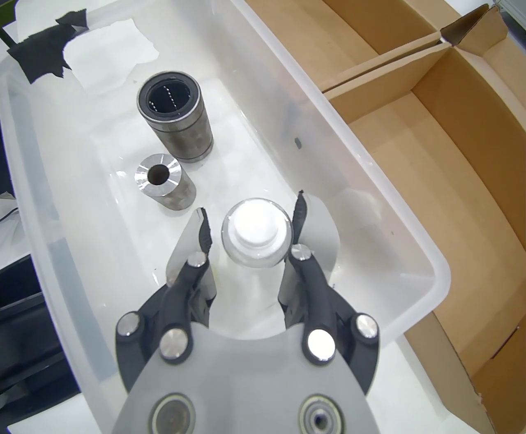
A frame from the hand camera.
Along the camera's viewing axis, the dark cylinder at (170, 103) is 17.7 cm out.
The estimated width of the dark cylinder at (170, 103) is 4.8 cm.
